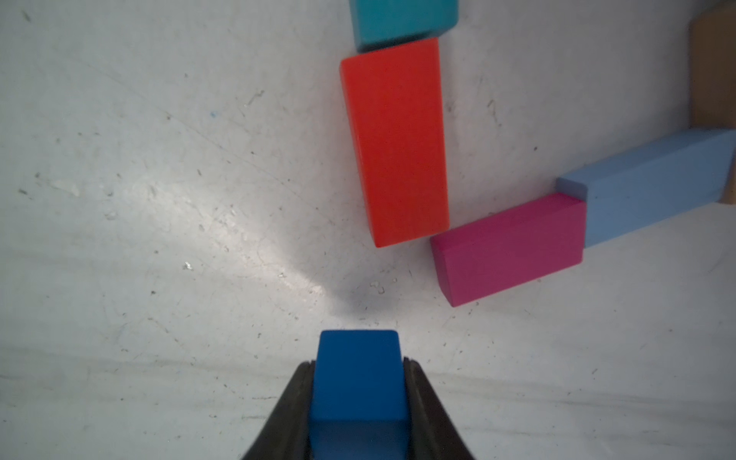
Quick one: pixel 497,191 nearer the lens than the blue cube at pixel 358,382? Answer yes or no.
No

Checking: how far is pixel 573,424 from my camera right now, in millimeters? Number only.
186

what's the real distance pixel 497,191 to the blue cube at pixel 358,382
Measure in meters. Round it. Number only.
0.09

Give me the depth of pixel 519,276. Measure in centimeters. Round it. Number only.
11

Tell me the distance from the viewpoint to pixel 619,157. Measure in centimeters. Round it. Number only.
11

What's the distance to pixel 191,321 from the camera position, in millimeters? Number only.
117

